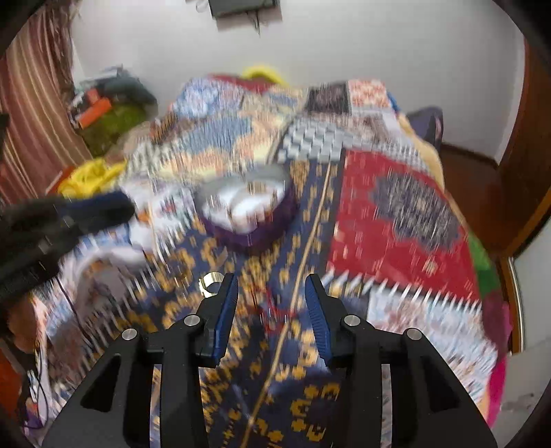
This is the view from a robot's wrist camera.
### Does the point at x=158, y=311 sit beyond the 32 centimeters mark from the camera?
Nope.

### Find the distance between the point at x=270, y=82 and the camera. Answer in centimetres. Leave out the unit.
114.6

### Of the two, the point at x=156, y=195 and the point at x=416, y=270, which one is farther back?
point at x=156, y=195

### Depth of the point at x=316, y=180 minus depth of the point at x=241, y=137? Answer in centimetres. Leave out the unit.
-7.1

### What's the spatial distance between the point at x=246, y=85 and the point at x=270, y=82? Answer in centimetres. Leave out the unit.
71.0

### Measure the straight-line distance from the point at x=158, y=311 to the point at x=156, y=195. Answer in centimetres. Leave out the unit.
15.7

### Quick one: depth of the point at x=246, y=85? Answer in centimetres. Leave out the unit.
61.0

